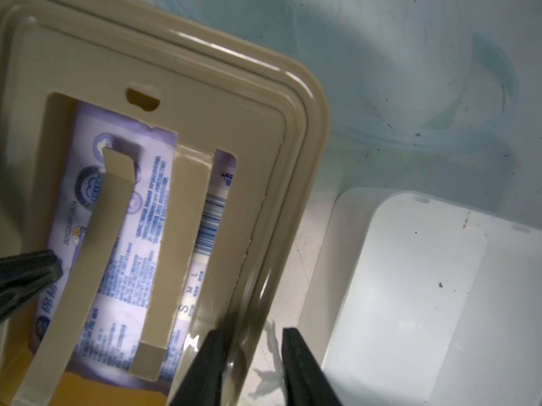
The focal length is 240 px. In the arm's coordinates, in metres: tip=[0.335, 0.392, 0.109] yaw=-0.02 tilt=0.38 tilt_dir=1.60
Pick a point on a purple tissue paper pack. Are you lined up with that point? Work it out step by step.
Purple tissue paper pack: at (141, 241)
Spot straight below the gripper: (248, 338)
Gap right in the image ≈ -0.051 m
Gap up in the image ≈ 0.032 m
Image right, in the arm's axes = (cos(yaw), sin(yaw)) = (cos(-0.02), sin(-0.02)) = (1.000, -0.020)
Image up, in the arm's axes = (-sin(yaw), cos(yaw)) = (0.020, 1.000)
Move = gap right · image right + gap up · image up = -0.051 · (1.000, -0.020) + 0.032 · (0.020, 1.000) = (-0.050, 0.033) m
Target = tip + move = (0.335, 0.392) + (-0.050, 0.033) = (0.285, 0.425) m
Distance to move = √((-0.050)² + 0.033²) = 0.060 m
Lined up (within 0.02 m)? 0.060 ≥ 0.02, so no
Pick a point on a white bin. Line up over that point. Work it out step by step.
White bin: at (416, 277)
Spot straight below the gripper: (248, 338)
Gap right in the image ≈ 0.132 m
Gap up in the image ≈ -0.011 m (as if seen from straight overhead; perspective puts the point's pixel above the landing spot)
Image right, in the arm's axes = (cos(yaw), sin(yaw)) = (cos(-0.02), sin(-0.02)) = (1.000, -0.020)
Image up, in the arm's axes = (-sin(yaw), cos(yaw)) = (0.020, 1.000)
Move = gap right · image right + gap up · image up = 0.132 · (1.000, -0.020) + (-0.011) · (0.020, 1.000) = (0.132, -0.014) m
Target = tip + move = (0.335, 0.392) + (0.132, -0.014) = (0.467, 0.378) m
Distance to move = √(0.132² + (-0.014)²) = 0.133 m
Lined up before the move (within 0.02 m)? 0.133 ≥ 0.02, so no
